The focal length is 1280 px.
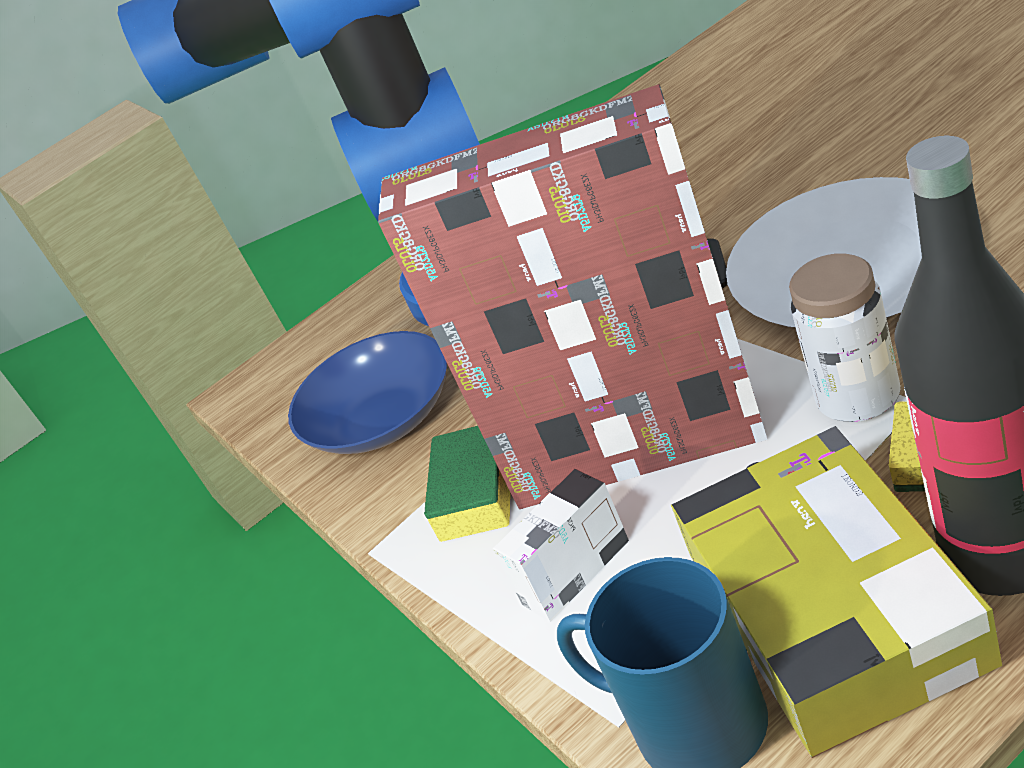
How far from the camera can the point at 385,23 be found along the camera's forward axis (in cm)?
107.2

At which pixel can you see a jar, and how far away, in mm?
(844, 337), 883 mm

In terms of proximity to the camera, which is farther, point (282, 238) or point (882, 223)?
point (282, 238)

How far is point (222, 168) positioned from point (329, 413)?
7.779 ft

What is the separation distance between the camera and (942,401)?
27.49 inches

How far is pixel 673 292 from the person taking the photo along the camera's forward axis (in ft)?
2.857

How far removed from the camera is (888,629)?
0.731 metres

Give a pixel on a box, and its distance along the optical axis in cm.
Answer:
[562, 544], 88.0 cm

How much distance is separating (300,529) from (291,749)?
1.719ft

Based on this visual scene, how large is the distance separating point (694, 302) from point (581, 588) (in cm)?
21.7

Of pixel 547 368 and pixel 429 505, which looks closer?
pixel 547 368

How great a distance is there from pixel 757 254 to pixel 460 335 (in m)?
0.352

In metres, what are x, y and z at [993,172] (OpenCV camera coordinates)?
(0.419, -0.184, 1.111)

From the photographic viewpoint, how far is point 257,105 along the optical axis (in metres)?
3.303

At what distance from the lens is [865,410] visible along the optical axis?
36.39 inches

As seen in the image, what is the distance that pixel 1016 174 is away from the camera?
3.601ft

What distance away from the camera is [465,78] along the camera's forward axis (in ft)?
11.133

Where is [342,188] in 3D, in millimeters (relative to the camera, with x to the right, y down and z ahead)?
(-463, -534, 3486)

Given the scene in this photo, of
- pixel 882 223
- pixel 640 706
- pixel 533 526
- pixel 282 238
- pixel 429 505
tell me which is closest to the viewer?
pixel 640 706
